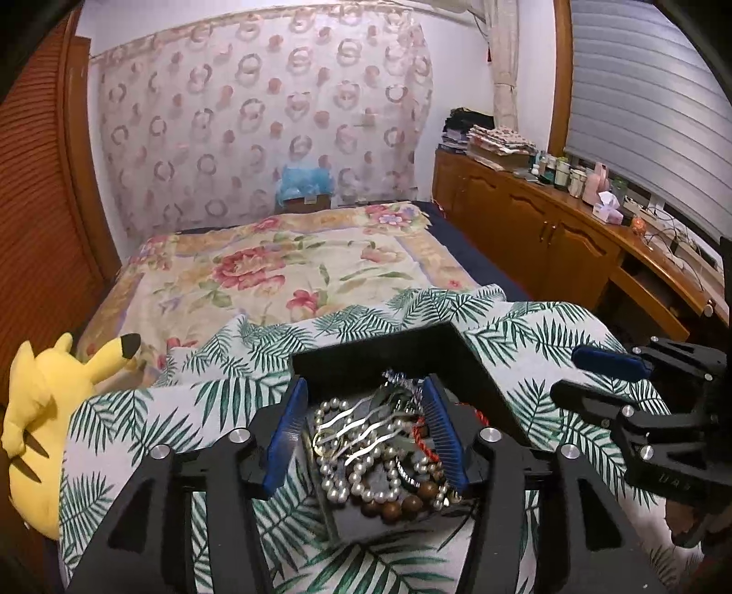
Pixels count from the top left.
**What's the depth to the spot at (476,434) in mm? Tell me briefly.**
The camera is 78 mm from the spot at (476,434).

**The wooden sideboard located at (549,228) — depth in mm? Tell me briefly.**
I'd say 1112 mm.

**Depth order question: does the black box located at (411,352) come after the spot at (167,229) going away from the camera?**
no

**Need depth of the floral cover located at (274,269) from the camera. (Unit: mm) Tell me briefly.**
Maybe 906 mm.

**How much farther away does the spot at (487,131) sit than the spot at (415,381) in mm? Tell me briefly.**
About 1089 mm further away.

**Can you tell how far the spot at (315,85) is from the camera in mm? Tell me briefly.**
I'd estimate 1343 mm.

